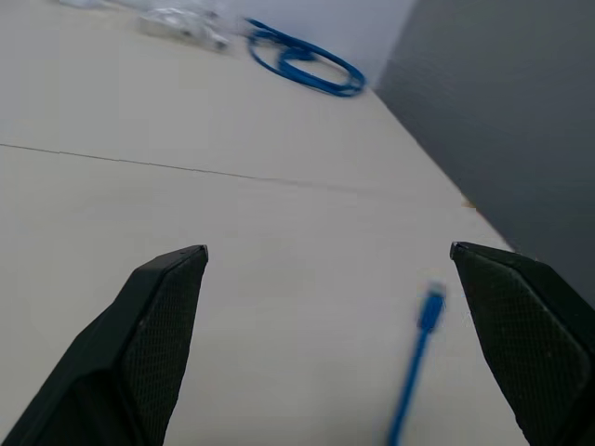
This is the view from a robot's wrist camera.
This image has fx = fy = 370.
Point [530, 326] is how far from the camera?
6.8 cm
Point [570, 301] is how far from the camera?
6.5 cm
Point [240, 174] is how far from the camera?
29.6 cm
